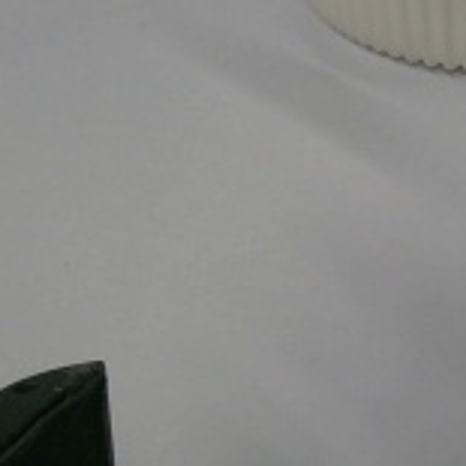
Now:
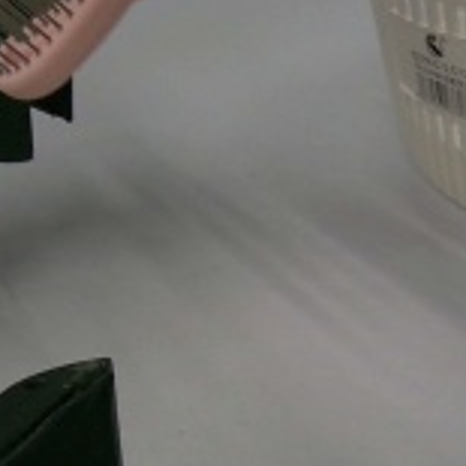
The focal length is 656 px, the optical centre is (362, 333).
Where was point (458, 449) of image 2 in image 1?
[351, 260]
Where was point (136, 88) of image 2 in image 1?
out of view
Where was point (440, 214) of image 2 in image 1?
[338, 53]
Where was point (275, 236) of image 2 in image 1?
[166, 80]
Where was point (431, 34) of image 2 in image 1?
out of view
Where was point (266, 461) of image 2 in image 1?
[153, 284]
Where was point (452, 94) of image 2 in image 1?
out of view
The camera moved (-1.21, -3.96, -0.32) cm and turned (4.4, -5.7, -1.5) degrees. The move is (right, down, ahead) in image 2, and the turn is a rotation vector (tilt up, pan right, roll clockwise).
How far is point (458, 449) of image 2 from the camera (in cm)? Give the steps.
In image 1: (351, 260)
Lens distortion: small
With the camera's turn undone = (351, 260) rotated by (-4.4, 5.7, 1.5) degrees = (418, 311)
Parallax in y = 311 - 449 = -138 px
Pixels from centre = 311 - 333 = -22 px
Depth = (focal length * move down - pixels from centre * move ahead) / parallax = (656 * (-3.96) - (-22) * (-0.32)) / (-138) = (-2597.76 - 7.04) / (-138) = -2604.8 / (-138) = 18.9 cm
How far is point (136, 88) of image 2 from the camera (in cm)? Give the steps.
In image 1: out of view, so can't triangulate
Depth: about 37.6 cm
